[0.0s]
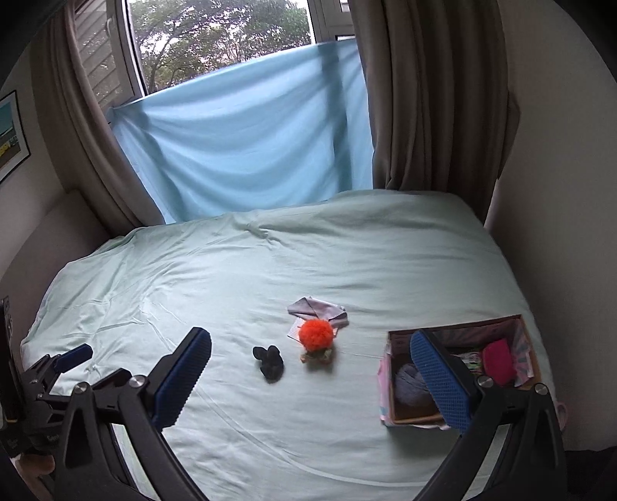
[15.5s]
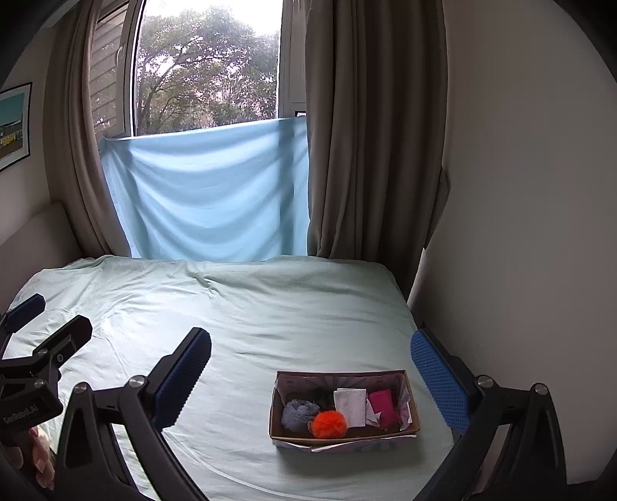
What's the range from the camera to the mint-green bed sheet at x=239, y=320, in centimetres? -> 72.6 cm
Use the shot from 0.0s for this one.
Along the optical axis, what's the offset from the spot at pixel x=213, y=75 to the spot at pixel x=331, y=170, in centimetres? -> 31.6 cm
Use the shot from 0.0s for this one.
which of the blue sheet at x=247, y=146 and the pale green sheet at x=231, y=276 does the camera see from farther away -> The blue sheet
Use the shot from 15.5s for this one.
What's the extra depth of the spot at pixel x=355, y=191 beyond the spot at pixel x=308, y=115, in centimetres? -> 12.3 cm
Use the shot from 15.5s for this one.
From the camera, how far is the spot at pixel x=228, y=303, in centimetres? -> 78.2 cm
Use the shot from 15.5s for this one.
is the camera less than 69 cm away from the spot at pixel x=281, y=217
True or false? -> False
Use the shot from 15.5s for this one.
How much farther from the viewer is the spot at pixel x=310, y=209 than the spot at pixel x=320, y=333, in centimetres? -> 22.7 cm
